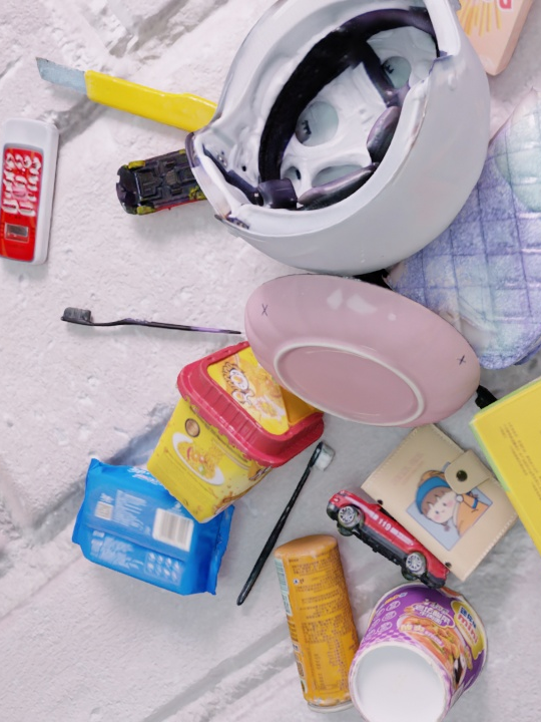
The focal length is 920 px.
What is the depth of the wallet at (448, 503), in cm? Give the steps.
Opposite edges: (391, 452), (493, 547)
Physical span ≈ 11.7 cm
Span in pixels = √((493 - 391)² + (547 - 452)²) = 139 px
Distance from the camera = focal length × physical span / span in pixels = 920 × 11.7 / 139 = 77.4 cm
